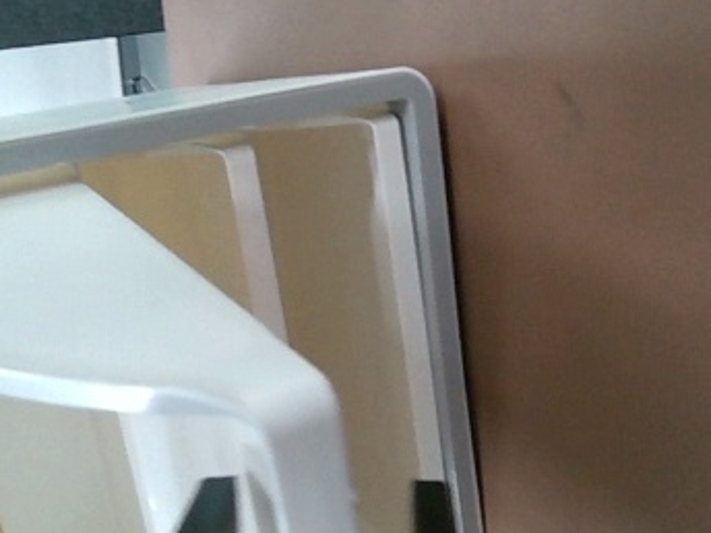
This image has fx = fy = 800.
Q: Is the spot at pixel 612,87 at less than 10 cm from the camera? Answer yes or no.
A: no
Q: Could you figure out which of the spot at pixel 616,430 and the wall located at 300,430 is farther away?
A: the spot at pixel 616,430
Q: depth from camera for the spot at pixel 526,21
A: 28.1 cm
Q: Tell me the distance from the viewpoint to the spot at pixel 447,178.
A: 35.2 cm
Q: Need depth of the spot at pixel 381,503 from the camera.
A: 43.9 cm
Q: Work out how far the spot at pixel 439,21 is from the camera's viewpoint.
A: 33.0 cm
